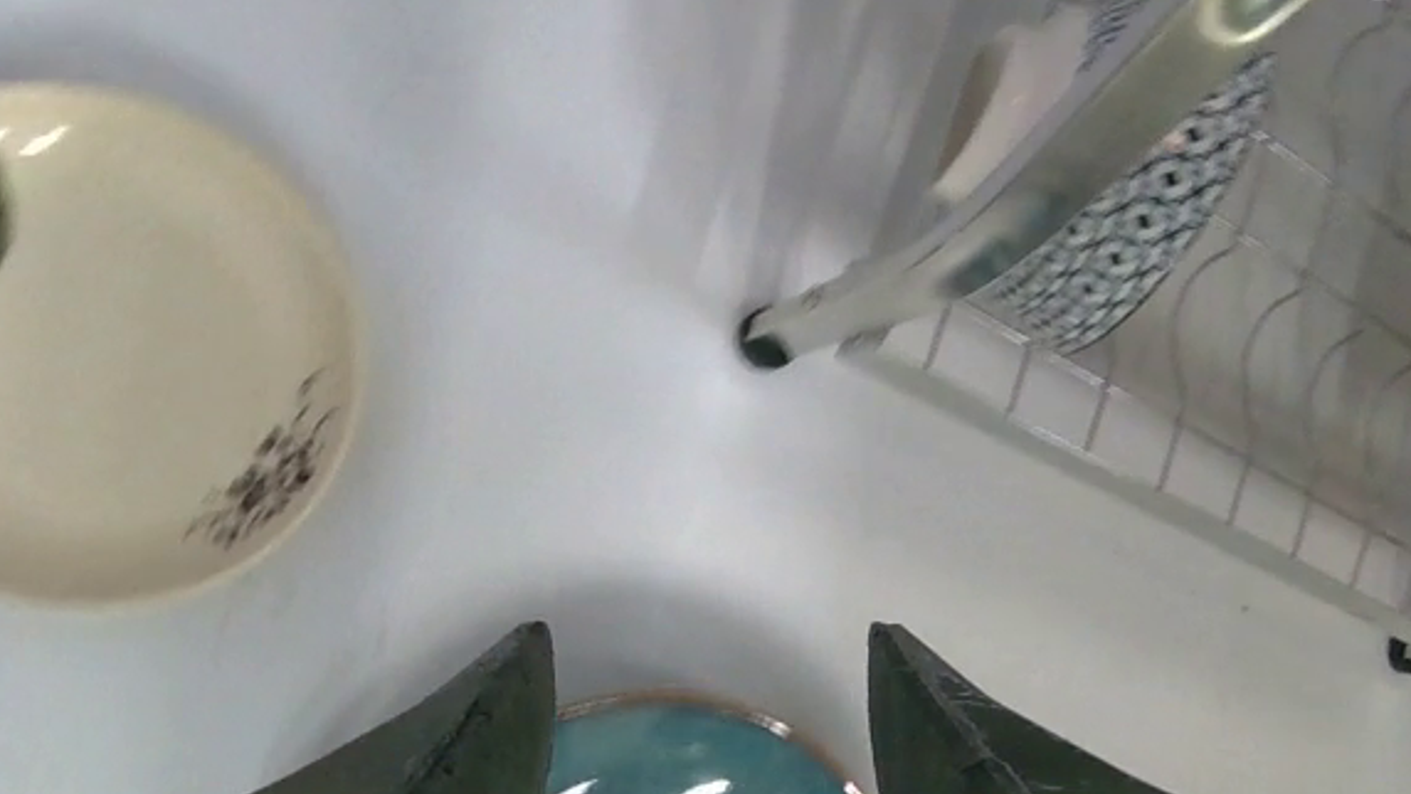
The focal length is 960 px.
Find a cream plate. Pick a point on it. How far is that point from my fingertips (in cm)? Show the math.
Where the fingertips would meet: pixel (708, 647), depth ≈ 14.9 cm
Cream plate: pixel (141, 390), depth ≈ 29.5 cm
Ahead = object depth - fingertip depth = 29.5 - 14.9 = 14.6 cm
Right of the fingertips ≈ -17.8 cm
Down from the fingertips ≈ -6.1 cm
Straight-line distance = sqrt(ahead^2 + right^2 + down^2) = sqrt(14.6^2 + (-17.8)^2 + (-6.1)^2) = 23.8 cm
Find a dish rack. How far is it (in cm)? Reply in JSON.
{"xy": [1254, 403], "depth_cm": 44.6}
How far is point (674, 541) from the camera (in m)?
0.358
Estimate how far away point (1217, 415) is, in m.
0.440
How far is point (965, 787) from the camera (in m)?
0.091
